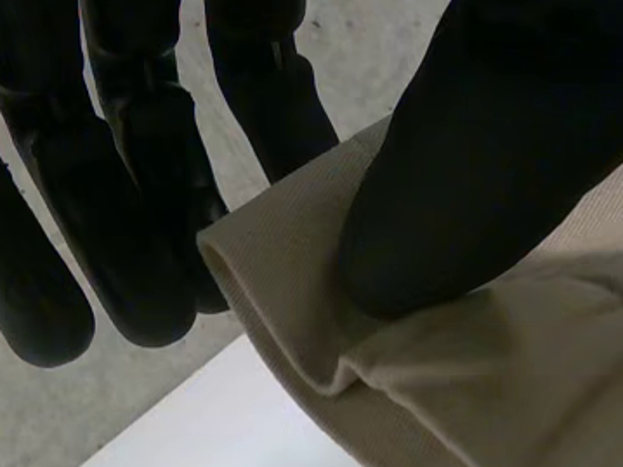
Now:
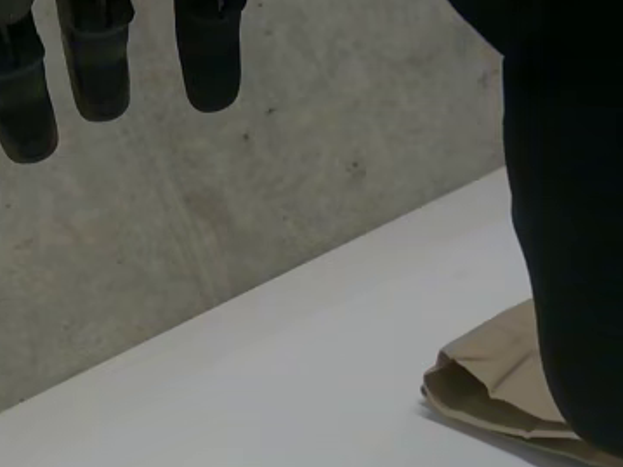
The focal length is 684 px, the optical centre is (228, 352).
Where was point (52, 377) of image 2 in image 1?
[133, 407]
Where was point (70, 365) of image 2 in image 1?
[152, 386]
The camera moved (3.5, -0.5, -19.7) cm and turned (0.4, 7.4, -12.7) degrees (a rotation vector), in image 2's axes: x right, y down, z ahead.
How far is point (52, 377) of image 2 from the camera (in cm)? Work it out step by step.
Match in image 1: (133, 407)
Lens distortion: small
Corrected for the turn = (133, 407) rotated by (-0.4, -7.4, 12.7) degrees = (31, 381)
Shift in x = 31 - 52 = -21 px
Pixels from centre = 31 - 228 = -197 px
Depth = (focal length * move right - pixels from centre * move ahead) / shift = (684 * 3.5 - (-197) * (-19.7)) / (-21) = (2394 - 3880.9) / (-21) = -1486.9 / (-21) = 70.8 cm
